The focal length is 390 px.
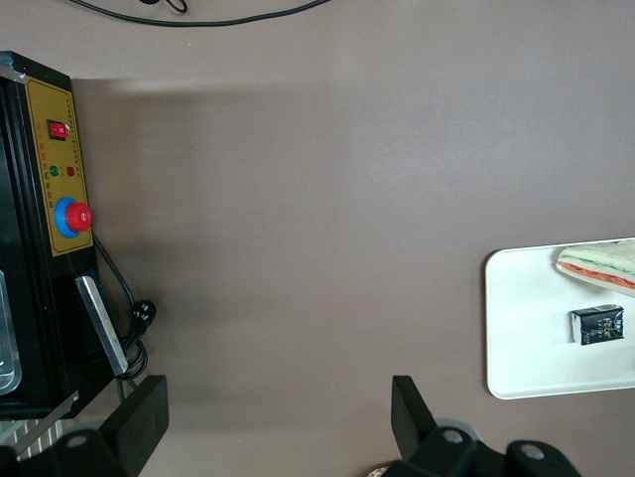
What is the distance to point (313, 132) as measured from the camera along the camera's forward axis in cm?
57.5

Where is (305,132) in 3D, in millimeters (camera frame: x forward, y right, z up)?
(575, -23, 166)

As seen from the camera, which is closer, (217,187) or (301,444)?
(217,187)

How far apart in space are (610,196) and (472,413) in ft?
1.378

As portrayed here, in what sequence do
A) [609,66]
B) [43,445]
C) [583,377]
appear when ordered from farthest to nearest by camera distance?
[583,377], [609,66], [43,445]

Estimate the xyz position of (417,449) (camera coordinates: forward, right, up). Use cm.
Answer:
(9.6, 2.4, -5.1)

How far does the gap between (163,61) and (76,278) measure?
1.072 feet

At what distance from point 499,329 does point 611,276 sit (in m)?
0.177

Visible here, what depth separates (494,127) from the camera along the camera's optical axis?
1.918 feet

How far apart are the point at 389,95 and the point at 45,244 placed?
0.497m

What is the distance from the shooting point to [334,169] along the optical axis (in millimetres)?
584

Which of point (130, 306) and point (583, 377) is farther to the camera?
point (583, 377)

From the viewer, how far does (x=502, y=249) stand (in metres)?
0.610

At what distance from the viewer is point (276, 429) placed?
0.643m

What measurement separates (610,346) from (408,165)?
18.05 inches

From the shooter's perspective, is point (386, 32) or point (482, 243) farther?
point (482, 243)

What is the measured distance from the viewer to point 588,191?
60.4 centimetres

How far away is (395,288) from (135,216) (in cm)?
41.6

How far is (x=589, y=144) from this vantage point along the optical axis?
596mm

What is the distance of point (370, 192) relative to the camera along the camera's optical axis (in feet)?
1.940

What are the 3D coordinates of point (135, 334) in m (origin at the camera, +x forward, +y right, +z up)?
(0.583, -0.281, -0.138)

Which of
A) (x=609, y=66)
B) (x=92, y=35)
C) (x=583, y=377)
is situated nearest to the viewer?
(x=92, y=35)

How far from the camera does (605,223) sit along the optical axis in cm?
61.0
